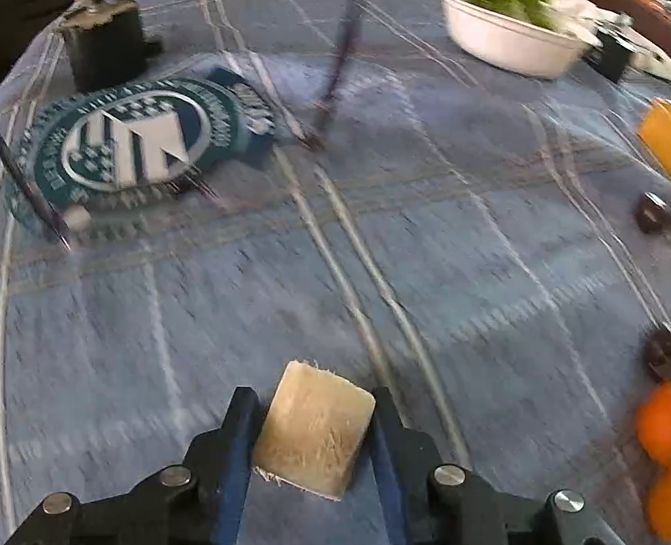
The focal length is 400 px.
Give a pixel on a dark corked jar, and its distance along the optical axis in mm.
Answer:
(100, 37), 198 mm

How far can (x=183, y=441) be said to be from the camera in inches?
4.48

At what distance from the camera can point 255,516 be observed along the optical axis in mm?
104

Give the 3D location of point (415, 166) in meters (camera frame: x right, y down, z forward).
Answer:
(0.042, -0.055, 0.201)

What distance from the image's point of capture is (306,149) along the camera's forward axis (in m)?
0.20

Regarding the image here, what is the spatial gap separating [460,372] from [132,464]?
0.12m

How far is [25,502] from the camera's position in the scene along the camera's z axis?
89 millimetres

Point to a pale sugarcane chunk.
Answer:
[314, 445]

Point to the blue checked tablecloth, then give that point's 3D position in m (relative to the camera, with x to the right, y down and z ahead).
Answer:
(379, 258), at (0.018, -0.006, 0.164)

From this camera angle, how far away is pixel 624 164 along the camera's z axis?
209 millimetres

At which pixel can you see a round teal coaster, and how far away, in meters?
(132, 141), 0.192 meters

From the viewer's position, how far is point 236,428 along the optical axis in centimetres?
9.4

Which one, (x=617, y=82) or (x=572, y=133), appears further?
(x=617, y=82)

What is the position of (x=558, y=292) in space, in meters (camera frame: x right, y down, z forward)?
(0.104, 0.008, 0.166)

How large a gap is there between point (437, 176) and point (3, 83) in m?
0.35

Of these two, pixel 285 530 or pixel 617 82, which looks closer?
pixel 285 530

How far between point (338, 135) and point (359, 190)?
0.04m

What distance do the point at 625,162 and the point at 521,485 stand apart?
21.6 cm

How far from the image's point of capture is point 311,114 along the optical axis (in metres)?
0.22

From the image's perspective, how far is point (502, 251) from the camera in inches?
6.90

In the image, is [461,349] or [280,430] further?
[461,349]
